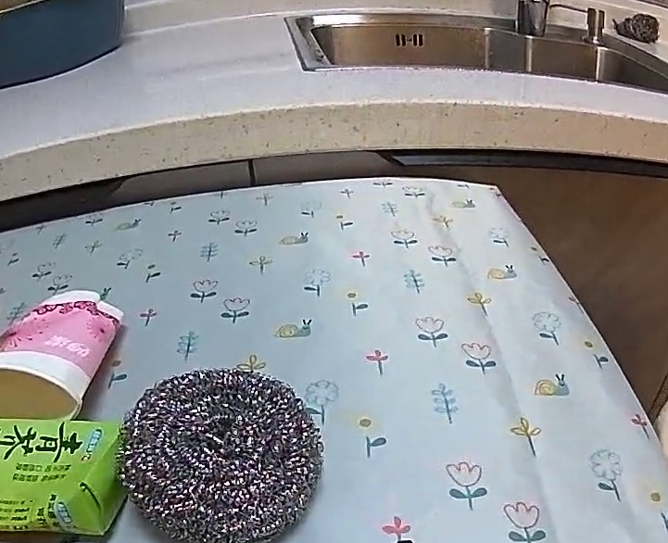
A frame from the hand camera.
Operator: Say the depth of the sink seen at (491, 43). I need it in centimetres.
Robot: 88.2 cm.
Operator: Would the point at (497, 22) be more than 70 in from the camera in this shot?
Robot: No.
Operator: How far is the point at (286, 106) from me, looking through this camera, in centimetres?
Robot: 43.5 cm.
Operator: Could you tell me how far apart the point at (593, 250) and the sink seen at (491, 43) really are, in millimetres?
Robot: 487 mm.
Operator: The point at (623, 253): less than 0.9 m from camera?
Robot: Yes.
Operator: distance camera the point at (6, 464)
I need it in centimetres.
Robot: 20.7 cm.
